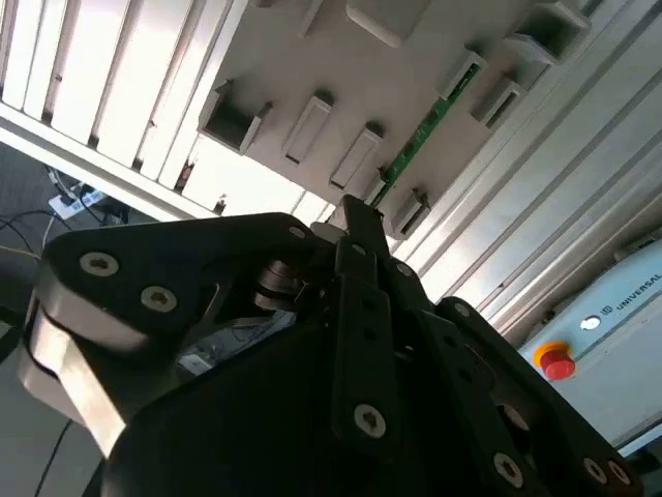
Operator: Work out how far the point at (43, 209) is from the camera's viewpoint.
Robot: I'd estimate 133.2 cm.
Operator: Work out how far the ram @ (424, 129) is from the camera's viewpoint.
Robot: I'd estimate 31.4 cm.
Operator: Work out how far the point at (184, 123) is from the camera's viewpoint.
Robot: I'd estimate 34.2 cm.
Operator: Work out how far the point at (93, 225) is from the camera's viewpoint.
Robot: I'd estimate 132.4 cm.
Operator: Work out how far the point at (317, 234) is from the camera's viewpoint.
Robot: I'd estimate 13.1 cm.
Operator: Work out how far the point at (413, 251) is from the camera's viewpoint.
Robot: I'd estimate 39.6 cm.
